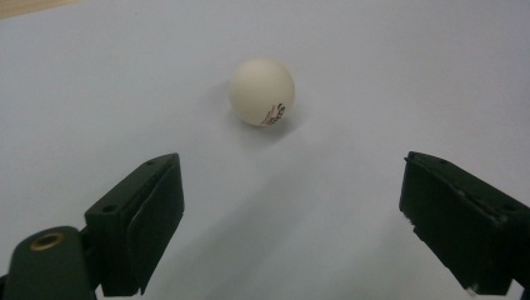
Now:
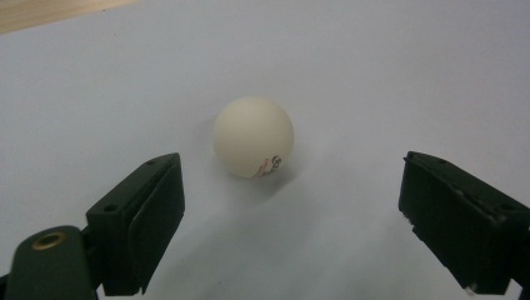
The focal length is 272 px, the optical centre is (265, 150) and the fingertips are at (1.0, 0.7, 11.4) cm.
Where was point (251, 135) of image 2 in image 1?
[261, 87]
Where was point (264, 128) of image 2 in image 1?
[271, 81]
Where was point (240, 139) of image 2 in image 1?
[252, 90]
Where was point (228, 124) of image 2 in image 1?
[241, 80]
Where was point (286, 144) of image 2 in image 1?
[289, 96]
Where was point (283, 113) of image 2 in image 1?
[286, 71]
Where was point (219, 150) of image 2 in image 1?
[234, 101]
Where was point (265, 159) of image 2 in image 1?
[272, 105]
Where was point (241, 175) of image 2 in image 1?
[252, 123]
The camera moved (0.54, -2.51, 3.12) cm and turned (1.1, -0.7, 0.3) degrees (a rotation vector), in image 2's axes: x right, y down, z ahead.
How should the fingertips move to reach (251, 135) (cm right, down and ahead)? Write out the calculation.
In image 1: (261, 87)
Lens distortion: small
With the camera's turn undone = (261, 87) rotated by (-1.1, 0.7, -0.3) degrees = (264, 92)
Parallax in y = 92 - 135 = -43 px
Pixels from centre = 92 - 150 = -58 px
Depth = (focal length × move down - pixels from centre × move ahead) / parallax = (272 × (-2.51) - (-58) × 3.12) / (-43) = (-682.72 - (-180.96)) / (-43) = -501.76 / (-43) = 11.7 cm
Right of the camera = (x - centre x) × depth / focal length = (251 - 265) × 11.7 / 272 = -0.6 cm
Down from the camera = (y - centre y) × depth / focal length = (135 - 150) × 11.7 / 272 = -0.6 cm
From the fingertips = (right, down, depth) - fingertips = (-0.6, -0.6, 11.7) - (1.0, 0.7, 11.4) = (-1.6, -1.3, 0.3) cm
Between the fingers? maybe
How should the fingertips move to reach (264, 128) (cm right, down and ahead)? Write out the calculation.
In image 1: (271, 81)
Lens distortion: small
With the camera's turn undone = (271, 81) rotated by (-1.1, 0.7, -0.3) degrees = (274, 86)
Parallax in y = 86 - 128 = -42 px
Pixels from centre = 86 - 150 = -64 px
Depth = (focal length × move down - pixels from centre × move ahead) / parallax = (272 × (-2.51) - (-64) × 3.12) / (-42) = (-682.72 - (-199.68)) / (-42) = -483.04 / (-42) = 11.5 cm
Right of the camera = (x - centre x) × depth / focal length = (264 - 265) × 11.5 / 272 = 0.0 cm
Down from the camera = (y - centre y) × depth / focal length = (128 - 150) × 11.5 / 272 = -0.9 cm
From the fingertips = (right, down, depth) - fingertips = (0.0, -0.9, 11.5) - (1.0, 0.7, 11.4) = (-1.0, -1.6, 0.1) cm
Between the fingers? maybe
